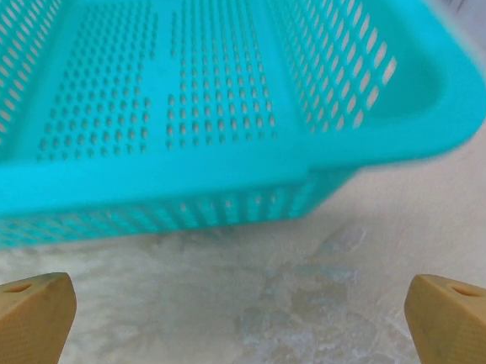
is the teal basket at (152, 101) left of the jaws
yep
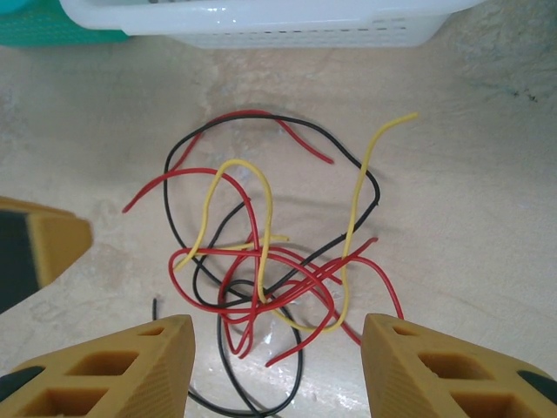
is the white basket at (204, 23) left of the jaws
yep
